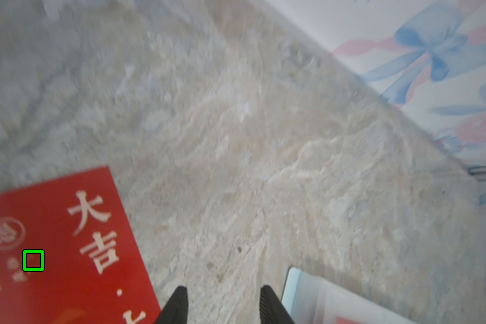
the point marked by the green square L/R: left
